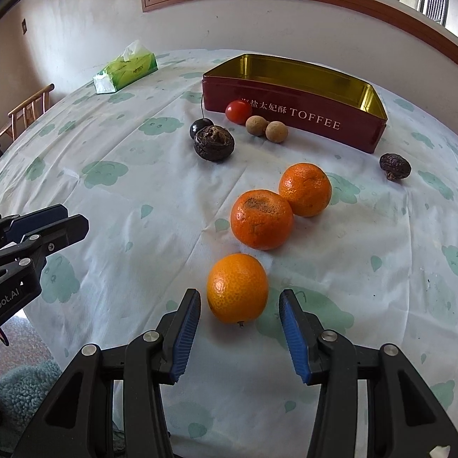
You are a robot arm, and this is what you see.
1. Give me the width of the small orange seen at 237,282, please. (in millimeters) Roughly is fine. Answer in a sentence.
The span of the small orange seen at 237,282 from edge to edge is 33 mm.
2. For a two-finger grasp, how wide is the smooth orange seen at 261,215? (in millimeters) Roughly is fine. Answer in a sentence.
A gripper closing on the smooth orange seen at 261,215 needs an opening of about 40 mm.
3. The smooth orange seen at 261,215 — depth? (in millimeters) Roughly is fine. Answer in a sentence.
The camera's distance to the smooth orange seen at 261,215 comes out to 131 mm.
4. Check which of the green tissue pack and the dark wrinkled round fruit seen at 214,143 is farther from the camera. Answer in a sentence.
In this photo, of the green tissue pack and the dark wrinkled round fruit seen at 214,143, the more distant one is the green tissue pack.
